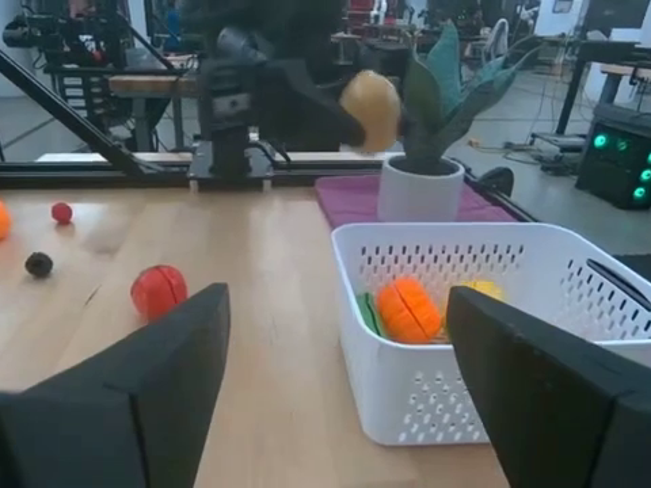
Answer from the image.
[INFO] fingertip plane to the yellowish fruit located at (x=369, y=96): 205 mm.
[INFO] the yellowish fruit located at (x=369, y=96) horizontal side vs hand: Right.
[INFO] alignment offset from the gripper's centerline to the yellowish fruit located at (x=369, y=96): 36 mm right, 43 mm up.
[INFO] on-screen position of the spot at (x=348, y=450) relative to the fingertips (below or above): Below.
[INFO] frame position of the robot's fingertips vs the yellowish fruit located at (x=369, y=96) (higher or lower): Lower.
